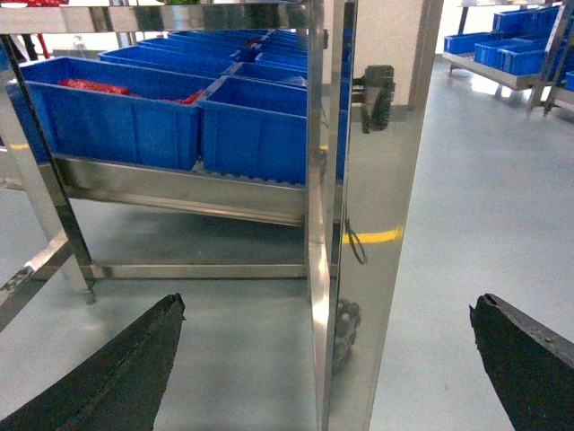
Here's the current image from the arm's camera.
Range to the point at (359, 39)? 6.5 inches
Which is the more faraway one, the point at (85, 192) or the point at (75, 374)? the point at (85, 192)
How far from the camera would you say the point at (509, 389) is? 3.3 inches
What depth would a depth sensor at the camera report for the point at (178, 126)? 32.9 inches
At what distance from the camera does the point at (26, 189) appear? 31.8 inches
